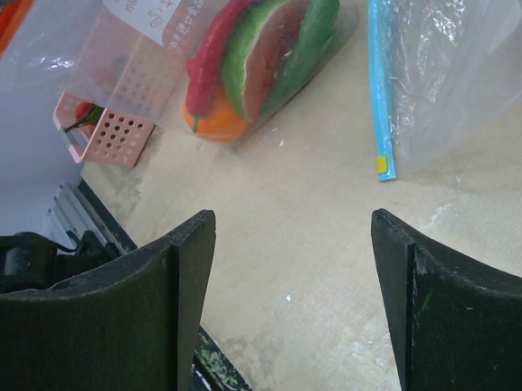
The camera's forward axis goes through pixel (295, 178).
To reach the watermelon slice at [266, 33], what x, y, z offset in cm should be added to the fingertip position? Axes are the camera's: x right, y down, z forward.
(-2.6, -15.0, 18.0)
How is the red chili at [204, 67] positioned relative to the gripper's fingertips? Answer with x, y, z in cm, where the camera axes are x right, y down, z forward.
(-8.6, -12.2, 18.9)
